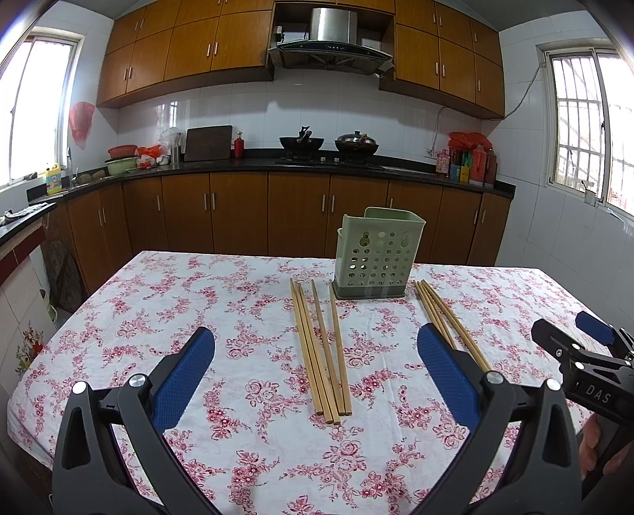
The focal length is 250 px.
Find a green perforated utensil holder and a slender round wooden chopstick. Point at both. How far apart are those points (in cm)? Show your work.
Green perforated utensil holder: pixel (377, 245), depth: about 36.6 cm
Slender round wooden chopstick: pixel (317, 306), depth: about 37.4 cm
Difference in the image plane: about 13.1 cm
Depth difference = 37.4 - 36.6 = 0.8 cm
Total distance = sqrt(difference in the image plane^2 + depth difference^2) = sqrt(13.1^2 + 0.8^2) = 13.1 cm
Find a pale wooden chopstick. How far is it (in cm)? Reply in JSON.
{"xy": [331, 415], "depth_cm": 20.4}
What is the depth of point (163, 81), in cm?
120.9
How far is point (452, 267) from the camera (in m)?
0.544
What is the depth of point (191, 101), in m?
1.608
